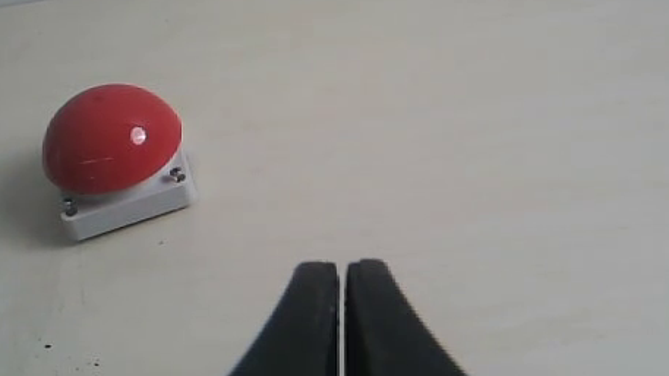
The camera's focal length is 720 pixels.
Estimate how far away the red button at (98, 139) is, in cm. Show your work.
Real size ≈ 8.5 cm
Endpoints: (43, 146), (181, 129)
Size in the image = √((181 - 43)² + (146 - 129)²) = 139 px
Depth = focal length × real size / size in the image = 720 × 8.5 / 139 = 44.0 cm
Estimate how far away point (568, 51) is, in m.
0.54
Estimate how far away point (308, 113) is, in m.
0.53
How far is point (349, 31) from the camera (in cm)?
60.2
